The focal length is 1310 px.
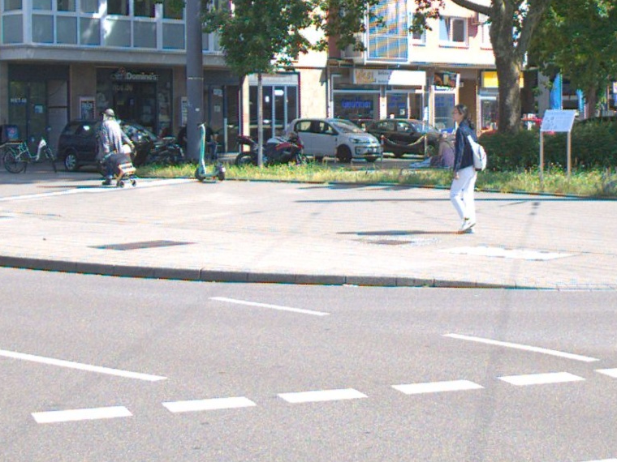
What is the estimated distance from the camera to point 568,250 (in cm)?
1522

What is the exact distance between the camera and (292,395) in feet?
23.4

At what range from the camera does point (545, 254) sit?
48.4ft

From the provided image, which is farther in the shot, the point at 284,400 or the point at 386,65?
the point at 386,65

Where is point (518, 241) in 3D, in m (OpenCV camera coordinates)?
(2.59, 0.12, 16.11)

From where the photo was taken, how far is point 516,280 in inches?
493

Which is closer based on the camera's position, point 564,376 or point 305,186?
point 564,376

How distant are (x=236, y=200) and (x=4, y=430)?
1621 cm

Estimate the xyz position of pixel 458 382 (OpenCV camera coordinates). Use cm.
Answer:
(85, 82, 750)

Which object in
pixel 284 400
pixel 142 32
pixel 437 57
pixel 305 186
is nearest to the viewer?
pixel 284 400

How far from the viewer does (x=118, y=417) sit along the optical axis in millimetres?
6728

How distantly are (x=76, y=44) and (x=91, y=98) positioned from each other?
258 cm

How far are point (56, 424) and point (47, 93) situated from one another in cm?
3667

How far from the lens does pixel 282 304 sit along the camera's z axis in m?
11.1

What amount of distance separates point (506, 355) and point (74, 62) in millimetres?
36047

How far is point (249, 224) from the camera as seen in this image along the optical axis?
18.8m

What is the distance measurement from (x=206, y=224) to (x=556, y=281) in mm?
7573

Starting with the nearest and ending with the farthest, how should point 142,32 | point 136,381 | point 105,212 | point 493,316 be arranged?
point 136,381, point 493,316, point 105,212, point 142,32

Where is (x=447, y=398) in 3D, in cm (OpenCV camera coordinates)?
(75, 85, 708)

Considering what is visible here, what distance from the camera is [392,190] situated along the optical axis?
23459 millimetres

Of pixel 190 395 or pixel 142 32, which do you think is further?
pixel 142 32

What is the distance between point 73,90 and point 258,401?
36.9m

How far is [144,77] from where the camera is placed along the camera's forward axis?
45103mm
